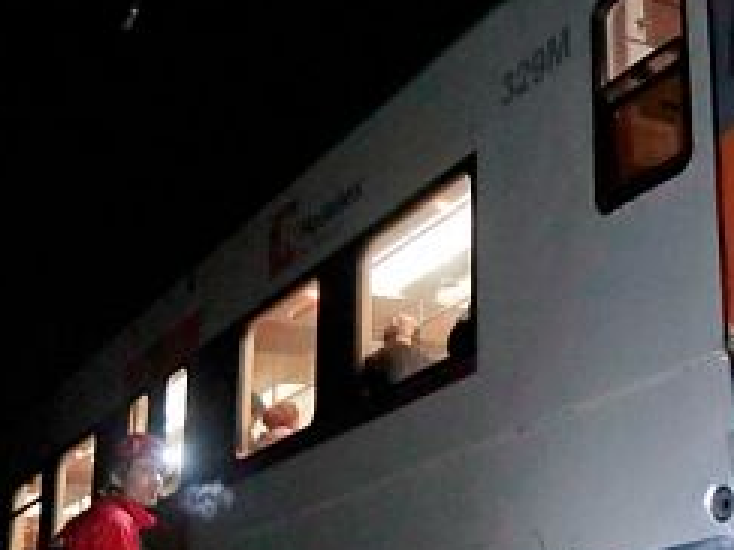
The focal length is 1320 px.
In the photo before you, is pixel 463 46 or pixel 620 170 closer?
pixel 620 170

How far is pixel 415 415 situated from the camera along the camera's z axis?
5.34m

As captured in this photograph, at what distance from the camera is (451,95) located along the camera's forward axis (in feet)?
18.3

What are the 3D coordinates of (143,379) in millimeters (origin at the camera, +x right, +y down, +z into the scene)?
(-1425, 686, 9052)

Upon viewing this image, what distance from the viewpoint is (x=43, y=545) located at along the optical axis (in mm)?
10741

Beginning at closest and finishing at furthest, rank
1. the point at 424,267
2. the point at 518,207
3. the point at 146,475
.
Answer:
the point at 146,475 → the point at 518,207 → the point at 424,267

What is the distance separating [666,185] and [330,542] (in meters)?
2.54

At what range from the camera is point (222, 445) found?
7.32 m

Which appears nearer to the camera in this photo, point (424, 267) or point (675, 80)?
point (675, 80)

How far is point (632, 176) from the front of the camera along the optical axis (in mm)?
4280

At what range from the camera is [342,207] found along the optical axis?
6335mm

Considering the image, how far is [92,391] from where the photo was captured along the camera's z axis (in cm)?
1056

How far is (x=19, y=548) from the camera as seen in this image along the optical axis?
38.8ft

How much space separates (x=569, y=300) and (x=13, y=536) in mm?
8861

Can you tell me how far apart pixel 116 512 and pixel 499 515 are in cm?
144

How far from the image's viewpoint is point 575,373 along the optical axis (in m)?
4.32

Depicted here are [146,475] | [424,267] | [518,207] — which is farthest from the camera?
[424,267]

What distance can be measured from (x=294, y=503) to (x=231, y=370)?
52.2 inches

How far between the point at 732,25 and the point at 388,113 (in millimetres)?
2439

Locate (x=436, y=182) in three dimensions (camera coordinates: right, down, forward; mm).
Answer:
(291, -382, 5536)

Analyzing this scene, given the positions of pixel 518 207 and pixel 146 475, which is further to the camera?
pixel 518 207

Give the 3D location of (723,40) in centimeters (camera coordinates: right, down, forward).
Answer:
(107, -72, 393)

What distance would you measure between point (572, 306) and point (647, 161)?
1.81 ft
